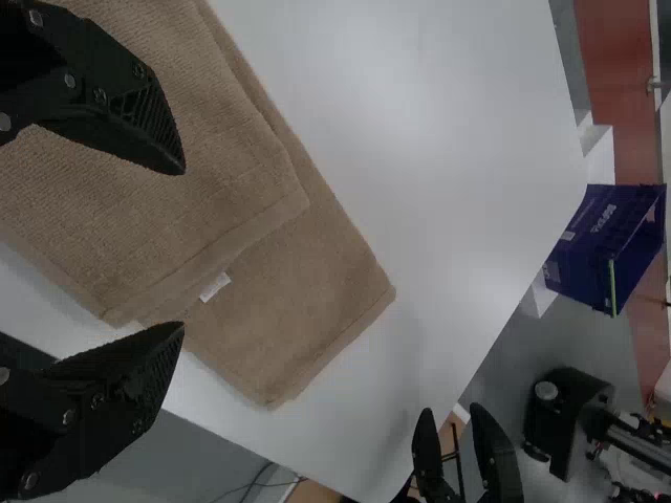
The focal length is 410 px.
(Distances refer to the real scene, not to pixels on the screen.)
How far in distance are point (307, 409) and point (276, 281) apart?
0.15 m

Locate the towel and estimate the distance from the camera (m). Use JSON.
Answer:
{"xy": [158, 210], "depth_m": 0.267}

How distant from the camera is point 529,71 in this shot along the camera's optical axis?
0.50 metres

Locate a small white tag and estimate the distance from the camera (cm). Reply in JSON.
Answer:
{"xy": [215, 288], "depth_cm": 31.3}

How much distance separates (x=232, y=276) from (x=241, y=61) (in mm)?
156

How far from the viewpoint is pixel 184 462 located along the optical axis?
1.28 meters

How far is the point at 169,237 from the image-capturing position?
272 mm

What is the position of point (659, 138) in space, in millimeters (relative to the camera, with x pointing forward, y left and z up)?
(3192, -2547, 854)

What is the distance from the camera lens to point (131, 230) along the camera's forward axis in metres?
0.26

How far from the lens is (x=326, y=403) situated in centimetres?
42.7

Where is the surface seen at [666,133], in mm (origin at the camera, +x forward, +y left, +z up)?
(3216, -2616, 901)

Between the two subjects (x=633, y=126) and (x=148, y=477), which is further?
(x=633, y=126)

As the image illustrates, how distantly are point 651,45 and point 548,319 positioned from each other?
76.11 inches

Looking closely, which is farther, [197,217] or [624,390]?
[624,390]

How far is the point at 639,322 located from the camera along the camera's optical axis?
398.5 cm

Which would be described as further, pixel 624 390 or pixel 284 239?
pixel 624 390

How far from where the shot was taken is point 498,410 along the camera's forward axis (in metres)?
2.57

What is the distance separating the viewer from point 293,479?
4.843 feet

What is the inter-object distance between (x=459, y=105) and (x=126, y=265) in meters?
0.36
